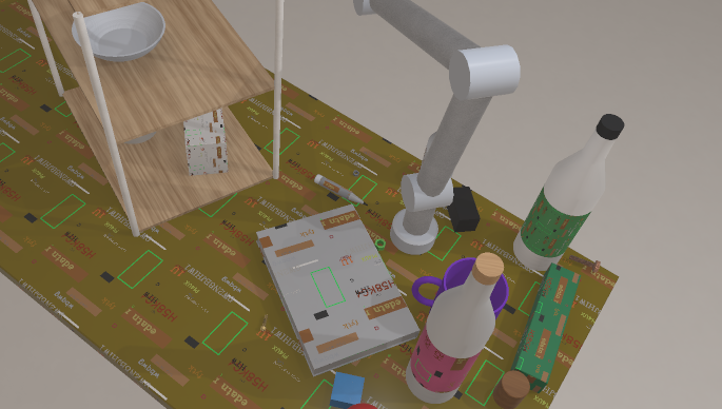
Q: How far does the camera sit from the box located at (x=546, y=326) (centimetres)? A rough figure will do.
A: 97 centimetres.
Q: How much more depth does the spot at (x=462, y=197) have than the spot at (x=133, y=127) (centimetres)? A rough figure will do.
A: 22 centimetres.
Q: Estimate the distance between the camera and the spot at (x=457, y=218). Measure in centimetres. A rough figure will do.
A: 108 centimetres.
